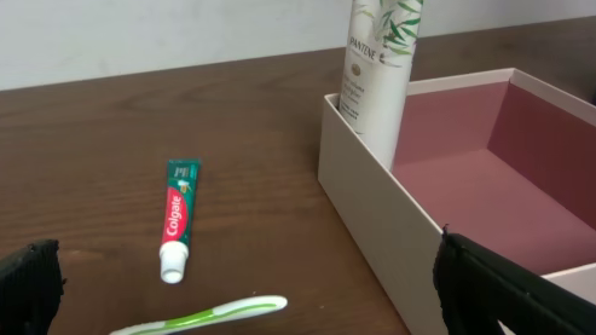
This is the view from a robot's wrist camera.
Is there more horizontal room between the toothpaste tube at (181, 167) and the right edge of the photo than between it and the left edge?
Yes
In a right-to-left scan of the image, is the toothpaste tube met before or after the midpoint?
After
